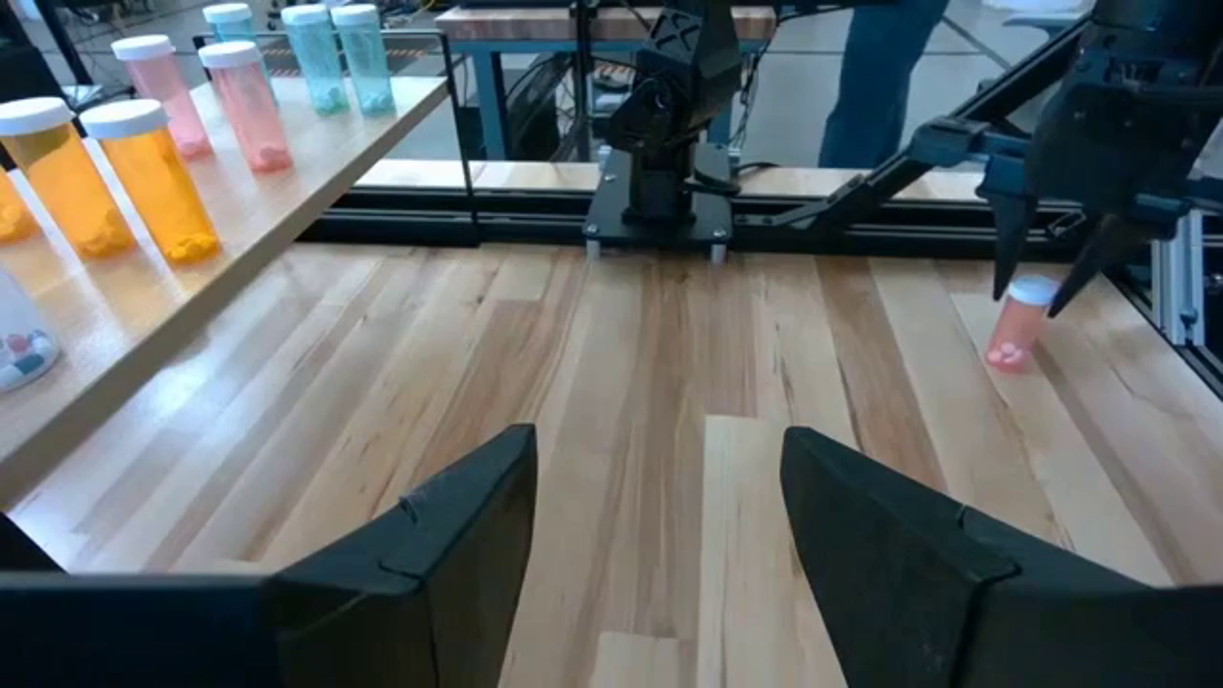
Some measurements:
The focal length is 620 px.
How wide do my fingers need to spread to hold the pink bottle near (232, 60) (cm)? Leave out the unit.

2.5

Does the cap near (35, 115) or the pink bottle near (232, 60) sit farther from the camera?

pink bottle

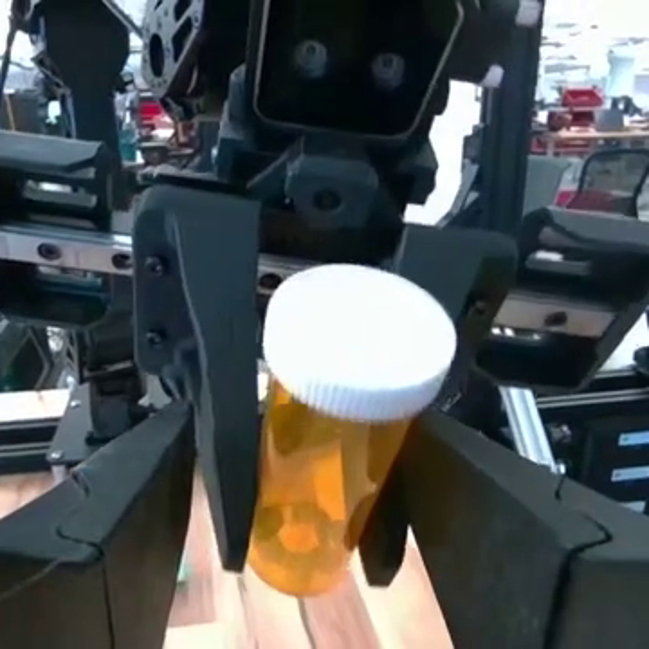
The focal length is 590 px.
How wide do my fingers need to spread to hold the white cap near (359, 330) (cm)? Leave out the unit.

2.5

